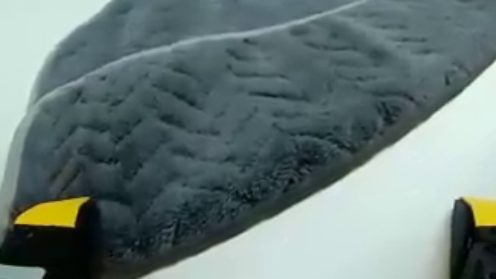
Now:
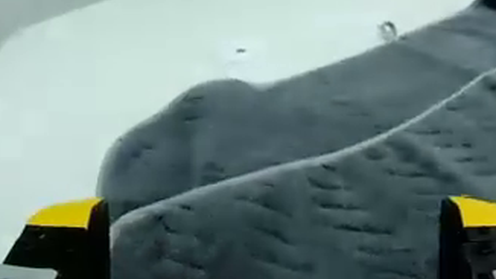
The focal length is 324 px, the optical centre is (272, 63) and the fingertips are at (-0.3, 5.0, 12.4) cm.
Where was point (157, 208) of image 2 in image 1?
[76, 84]
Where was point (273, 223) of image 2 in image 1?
[182, 86]
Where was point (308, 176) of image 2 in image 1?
[226, 47]
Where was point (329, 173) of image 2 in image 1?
[249, 46]
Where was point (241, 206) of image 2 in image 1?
[151, 71]
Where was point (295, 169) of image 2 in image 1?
[213, 41]
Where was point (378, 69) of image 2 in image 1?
out of view
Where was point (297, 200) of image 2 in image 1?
[211, 67]
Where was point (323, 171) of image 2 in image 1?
[243, 45]
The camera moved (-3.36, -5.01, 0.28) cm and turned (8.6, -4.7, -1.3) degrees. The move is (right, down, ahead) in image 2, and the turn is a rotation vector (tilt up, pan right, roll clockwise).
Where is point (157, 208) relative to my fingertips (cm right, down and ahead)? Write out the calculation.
In image 1: (76, 84)
Lens distortion: too large to triangulate
Estimated depth ≈ 16.7 cm
Right of the camera ≈ -6.7 cm
Down from the camera ≈ 8.5 cm
Offset = (right, down, depth) - fingertips = (-6.7, 8.5, 16.7) - (-0.3, 5.0, 12.4) = (-6.4, 3.5, 4.3) cm
Would the fingertips close on that exact spot? no
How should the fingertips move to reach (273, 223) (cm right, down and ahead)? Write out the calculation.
In image 1: (182, 86)
Lens distortion: too large to triangulate
Estimated depth ≈ 15.9 cm
Right of the camera ≈ 0.1 cm
Down from the camera ≈ 8.6 cm
Offset = (right, down, depth) - fingertips = (0.1, 8.6, 15.9) - (-0.3, 5.0, 12.4) = (0.4, 3.6, 3.5) cm
Would the fingertips close on that exact spot? no
